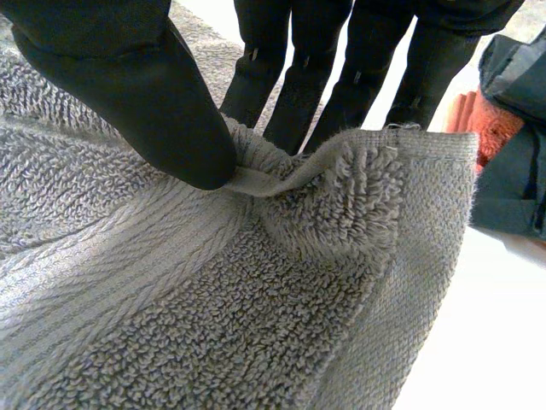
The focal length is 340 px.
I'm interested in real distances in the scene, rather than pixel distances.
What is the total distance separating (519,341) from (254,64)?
0.202m

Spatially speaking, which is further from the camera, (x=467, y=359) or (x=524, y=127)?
(x=524, y=127)

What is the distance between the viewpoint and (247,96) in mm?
133

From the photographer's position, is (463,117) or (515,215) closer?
(515,215)

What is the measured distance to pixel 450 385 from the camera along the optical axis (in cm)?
16.6

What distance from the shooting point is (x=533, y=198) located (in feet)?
0.695

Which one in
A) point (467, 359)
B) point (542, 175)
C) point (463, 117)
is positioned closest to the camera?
point (467, 359)

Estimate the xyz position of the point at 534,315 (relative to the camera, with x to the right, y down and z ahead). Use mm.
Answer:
(155, 67, 196)

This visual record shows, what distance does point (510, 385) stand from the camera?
0.564 feet

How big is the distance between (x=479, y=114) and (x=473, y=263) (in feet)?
0.376

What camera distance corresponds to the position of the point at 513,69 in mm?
211

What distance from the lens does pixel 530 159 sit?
8.54 inches

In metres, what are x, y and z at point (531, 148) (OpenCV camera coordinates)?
(0.172, -0.035, 0.219)

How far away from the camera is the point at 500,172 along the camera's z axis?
22.2cm

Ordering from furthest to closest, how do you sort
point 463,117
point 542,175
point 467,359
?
1. point 463,117
2. point 542,175
3. point 467,359

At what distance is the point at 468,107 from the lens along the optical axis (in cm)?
32.3

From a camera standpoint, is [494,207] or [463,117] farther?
[463,117]

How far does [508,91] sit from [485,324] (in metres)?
0.146

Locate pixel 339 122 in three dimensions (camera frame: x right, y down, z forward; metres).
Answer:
(0.027, -0.031, 0.131)

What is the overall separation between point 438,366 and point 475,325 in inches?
1.40

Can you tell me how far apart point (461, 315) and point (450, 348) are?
0.069 feet

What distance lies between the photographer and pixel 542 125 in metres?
0.220

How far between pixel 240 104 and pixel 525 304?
8.01 inches
